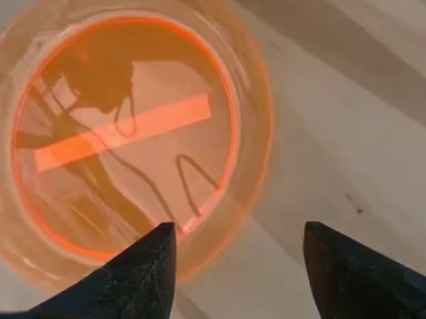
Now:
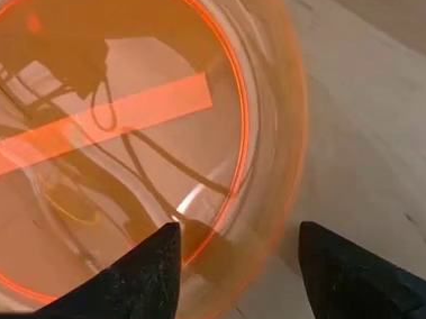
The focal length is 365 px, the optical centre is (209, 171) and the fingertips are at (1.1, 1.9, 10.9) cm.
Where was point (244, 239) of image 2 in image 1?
[230, 210]
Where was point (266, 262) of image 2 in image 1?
[247, 224]
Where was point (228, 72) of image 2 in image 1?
[223, 93]
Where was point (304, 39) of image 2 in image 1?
[271, 69]
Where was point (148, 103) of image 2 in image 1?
[164, 115]
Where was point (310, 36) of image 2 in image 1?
[277, 67]
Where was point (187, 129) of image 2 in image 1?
[191, 135]
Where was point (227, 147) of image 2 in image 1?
[219, 147]
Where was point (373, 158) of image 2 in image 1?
[320, 154]
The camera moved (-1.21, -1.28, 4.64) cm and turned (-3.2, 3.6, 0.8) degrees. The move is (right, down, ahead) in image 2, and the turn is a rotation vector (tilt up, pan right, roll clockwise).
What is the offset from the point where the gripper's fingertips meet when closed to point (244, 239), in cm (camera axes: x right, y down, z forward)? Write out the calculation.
Match in image 1: (230, 210)
Lens distortion: small
Corrected for the turn = (230, 210) rotated by (3.2, -3.6, -0.8) degrees = (207, 189)
Disparity in y = 189 - 239 = -50 px
Pixels from centre = 189 - 171 = 18 px
Depth = (focal length × move down - pixels from centre × move ahead) / disparity = (365 × (-1.28) - 18 × 4.64) / (-50) = (-467.2 - 83.52) / (-50) = -550.72 / (-50) = 11.0 cm
Right of the camera = (x - centre x) × depth / focal length = (244 - 209) × 11.0 / 365 = 1.1 cm
Down from the camera = (y - centre y) × depth / focal length = (239 - 171) × 11.0 / 365 = 2.0 cm
From the fingertips = (right, down, depth) - fingertips = (1.1, 2.0, 11.0) - (1.1, 1.9, 10.9) = (0.0, 0.1, 0.1) cm
Between the fingers? yes
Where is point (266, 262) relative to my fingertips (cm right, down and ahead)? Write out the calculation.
Match in image 1: (247, 224)
Lens distortion: small
Corrected for the turn = (247, 224) rotated by (3.2, -3.6, -0.8) degrees = (224, 203)
Disparity in y = 203 - 262 = -59 px
Pixels from centre = 203 - 171 = 32 px
Depth = (focal length × move down - pixels from centre × move ahead) / disparity = (365 × (-1.28) - 32 × 4.64) / (-59) = (-467.2 - 148.48) / (-59) = -615.68 / (-59) = 10.4 cm
Right of the camera = (x - centre x) × depth / focal length = (266 - 209) × 10.4 / 365 = 1.6 cm
Down from the camera = (y - centre y) × depth / focal length = (262 - 171) × 10.4 / 365 = 2.6 cm
From the fingertips = (right, down, depth) - fingertips = (1.6, 2.6, 10.4) - (1.1, 1.9, 10.9) = (0.5, 0.7, -0.5) cm
Between the fingers? yes
